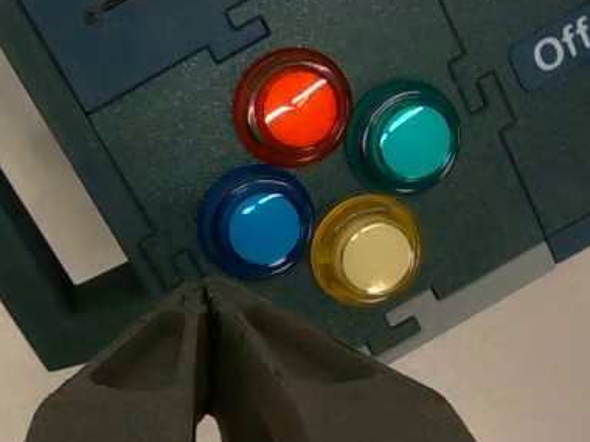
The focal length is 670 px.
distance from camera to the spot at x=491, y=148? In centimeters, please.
20.9
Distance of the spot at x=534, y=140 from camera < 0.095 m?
no
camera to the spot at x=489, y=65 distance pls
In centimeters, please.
20.3
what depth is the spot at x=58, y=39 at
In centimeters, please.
16.7
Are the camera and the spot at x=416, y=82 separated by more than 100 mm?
yes
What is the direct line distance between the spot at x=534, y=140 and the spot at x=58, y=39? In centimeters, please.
14.0
